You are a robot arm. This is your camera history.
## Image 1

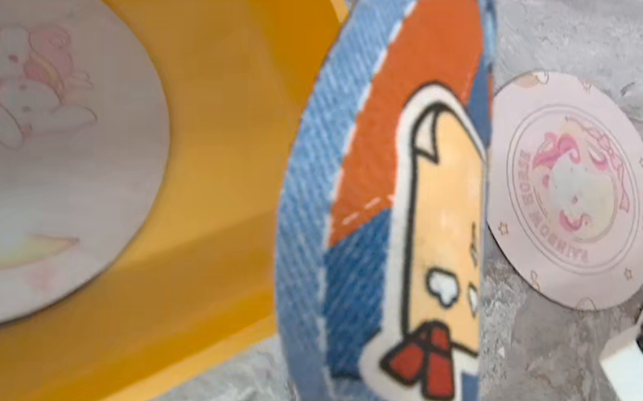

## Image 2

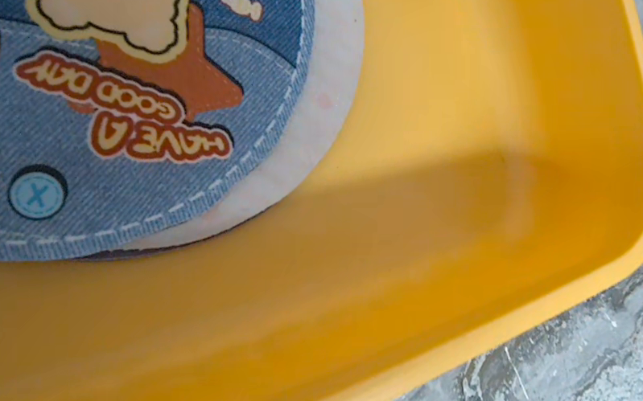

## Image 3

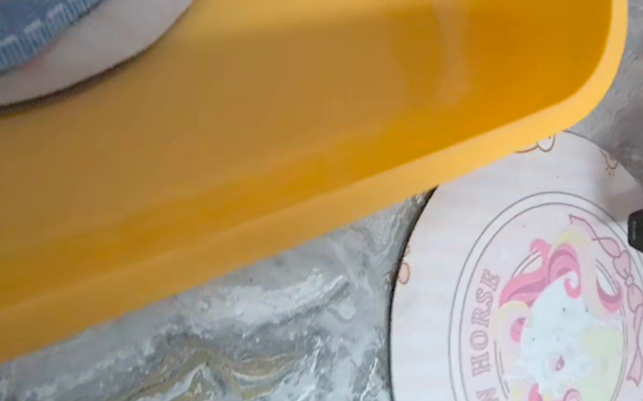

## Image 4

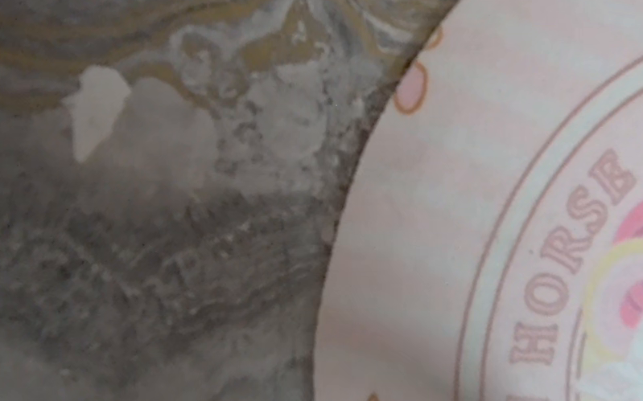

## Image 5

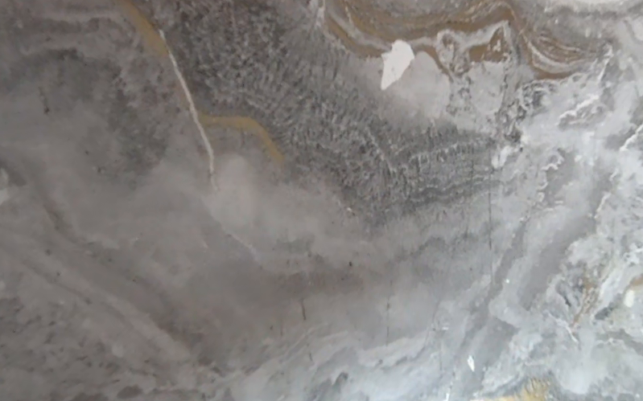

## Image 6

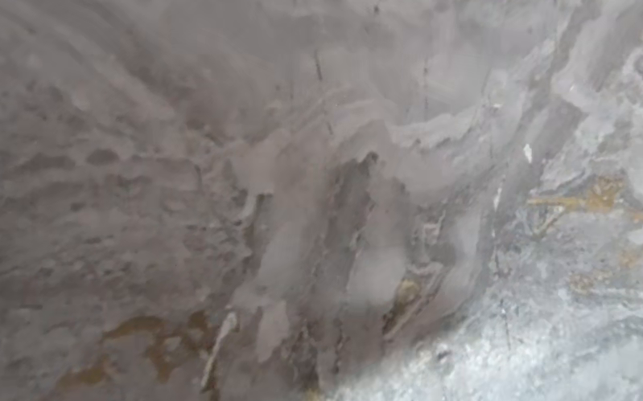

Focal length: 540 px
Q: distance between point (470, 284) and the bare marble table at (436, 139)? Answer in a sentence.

Point (470, 284) and the bare marble table at (436, 139) sit about 1.3 inches from each other.

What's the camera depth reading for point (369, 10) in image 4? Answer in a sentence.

The camera is separated from point (369, 10) in image 4 by 3.3 inches.

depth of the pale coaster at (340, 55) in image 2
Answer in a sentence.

The camera is separated from the pale coaster at (340, 55) in image 2 by 8.8 inches.

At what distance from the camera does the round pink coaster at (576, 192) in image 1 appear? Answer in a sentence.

The round pink coaster at (576, 192) in image 1 appears at a camera distance of 14.8 inches.

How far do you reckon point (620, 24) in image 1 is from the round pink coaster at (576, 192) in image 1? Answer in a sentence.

distance from point (620, 24) in image 1 to the round pink coaster at (576, 192) in image 1 is roughly 6.5 inches

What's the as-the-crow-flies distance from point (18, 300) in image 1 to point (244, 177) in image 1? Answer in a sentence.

As the crow flies, point (18, 300) in image 1 to point (244, 177) in image 1 is 4.5 inches.

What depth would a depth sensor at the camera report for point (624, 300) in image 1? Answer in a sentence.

Point (624, 300) in image 1 has a depth from the camera of 14.3 inches.

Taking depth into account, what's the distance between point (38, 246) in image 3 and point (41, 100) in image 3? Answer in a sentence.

The actual distance between point (38, 246) in image 3 and point (41, 100) in image 3 is close to 1.5 inches.

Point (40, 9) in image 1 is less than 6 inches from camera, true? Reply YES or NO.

NO

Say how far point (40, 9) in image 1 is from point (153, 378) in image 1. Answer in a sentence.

Taking depth into account, point (40, 9) in image 1 and point (153, 378) in image 1 are 7.4 inches apart.

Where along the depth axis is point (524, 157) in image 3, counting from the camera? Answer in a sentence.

In camera coordinates, point (524, 157) in image 3 has a depth of 8.9 inches.

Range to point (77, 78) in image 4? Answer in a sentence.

The camera sees point (77, 78) in image 4 at a depth of 3.3 inches.

